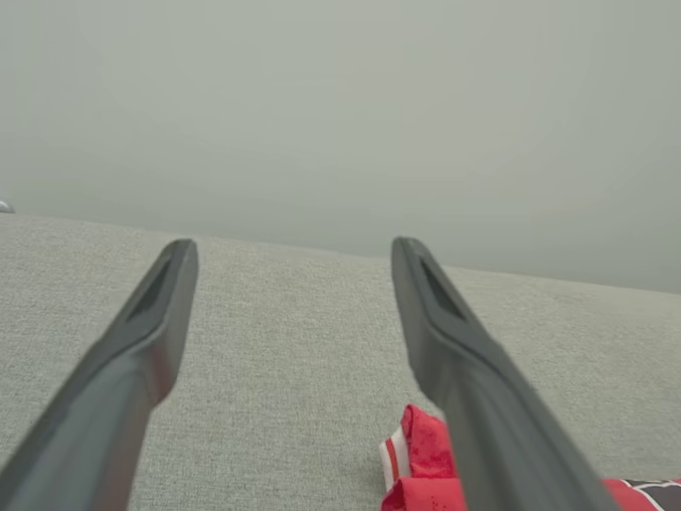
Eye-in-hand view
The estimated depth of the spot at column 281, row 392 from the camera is 31 cm.
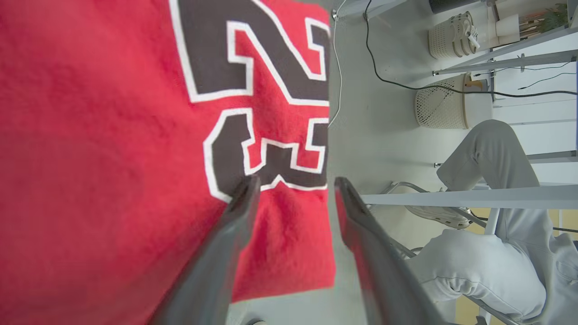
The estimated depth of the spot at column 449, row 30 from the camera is 109 cm.
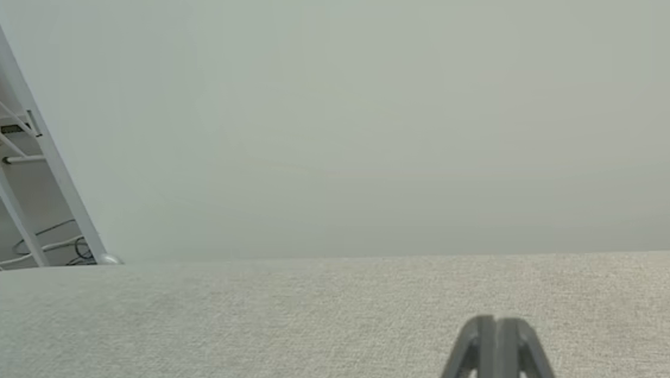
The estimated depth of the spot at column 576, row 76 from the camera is 57 cm.
